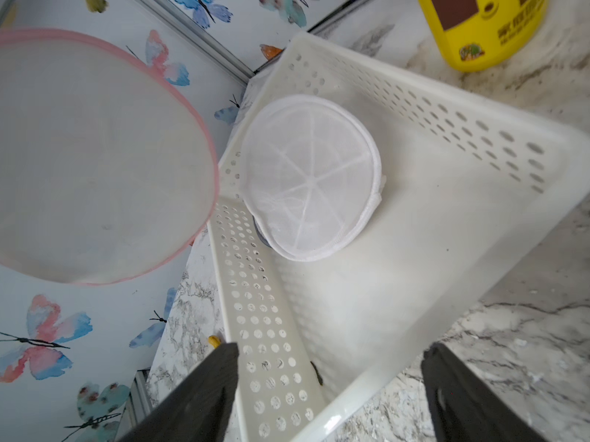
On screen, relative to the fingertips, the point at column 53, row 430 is lower.
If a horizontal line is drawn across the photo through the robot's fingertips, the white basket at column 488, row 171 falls above it.
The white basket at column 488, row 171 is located 6.8 in from the end effector's fingertips.
